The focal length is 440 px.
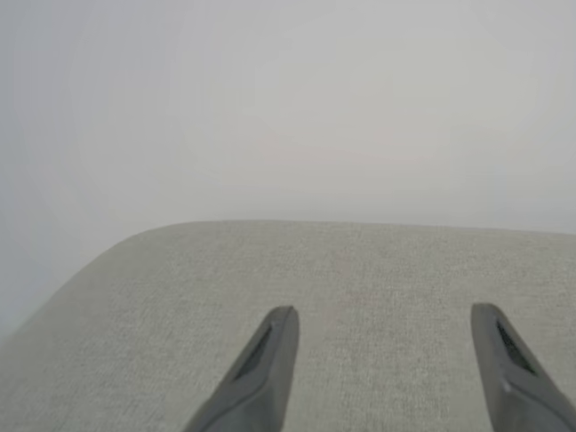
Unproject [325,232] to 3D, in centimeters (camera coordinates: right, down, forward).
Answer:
(3.4, 1.5, 39.8)

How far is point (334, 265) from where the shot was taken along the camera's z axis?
349mm

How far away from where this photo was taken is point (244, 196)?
1.957 feet

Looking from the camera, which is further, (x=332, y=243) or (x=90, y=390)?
(x=332, y=243)

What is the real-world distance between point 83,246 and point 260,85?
328mm

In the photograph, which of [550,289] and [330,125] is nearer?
[550,289]

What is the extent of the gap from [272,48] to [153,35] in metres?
0.13

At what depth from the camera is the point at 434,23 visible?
1.515ft

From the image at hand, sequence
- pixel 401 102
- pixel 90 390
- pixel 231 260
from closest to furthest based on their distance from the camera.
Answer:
pixel 90 390 < pixel 231 260 < pixel 401 102

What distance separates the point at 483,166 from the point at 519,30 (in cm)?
15.9

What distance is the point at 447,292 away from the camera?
29.4 centimetres

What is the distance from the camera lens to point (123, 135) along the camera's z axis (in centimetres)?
59.0

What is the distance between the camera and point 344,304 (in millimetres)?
303

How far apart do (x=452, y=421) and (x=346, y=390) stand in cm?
6.1

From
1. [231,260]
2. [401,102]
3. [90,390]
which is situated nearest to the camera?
[90,390]

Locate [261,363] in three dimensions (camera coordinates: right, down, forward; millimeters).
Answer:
(-5, 28, 85)

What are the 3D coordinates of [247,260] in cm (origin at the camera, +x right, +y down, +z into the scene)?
(-3.2, 3.7, 37.7)

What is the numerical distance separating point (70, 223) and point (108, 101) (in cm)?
17.7

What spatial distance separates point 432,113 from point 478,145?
0.07 metres

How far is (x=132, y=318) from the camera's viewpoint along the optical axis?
33.0 cm

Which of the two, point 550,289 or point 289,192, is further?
point 289,192

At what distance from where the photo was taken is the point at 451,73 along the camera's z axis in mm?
481

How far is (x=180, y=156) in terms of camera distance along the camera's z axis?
588mm
